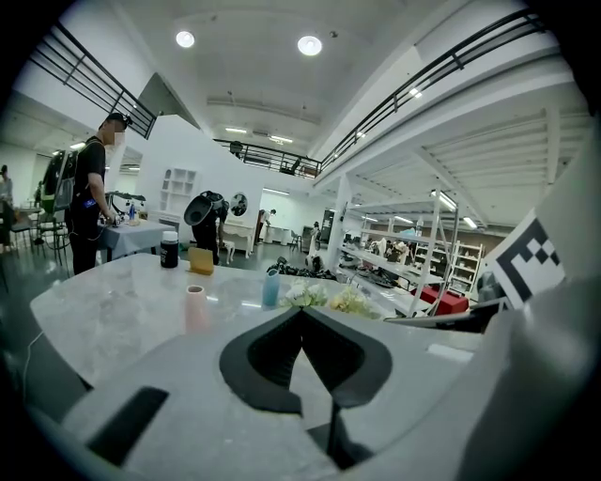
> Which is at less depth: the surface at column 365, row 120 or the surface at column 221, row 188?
I'd say the surface at column 365, row 120.
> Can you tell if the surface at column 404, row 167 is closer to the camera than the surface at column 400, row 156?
No
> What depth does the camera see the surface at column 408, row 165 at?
Roughly 2.24 m.
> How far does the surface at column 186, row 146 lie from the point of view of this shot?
Close to 2.75 m.
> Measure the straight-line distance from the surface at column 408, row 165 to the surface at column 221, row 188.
Just about 4.22 m.
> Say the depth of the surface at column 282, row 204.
That's 5.48 m.
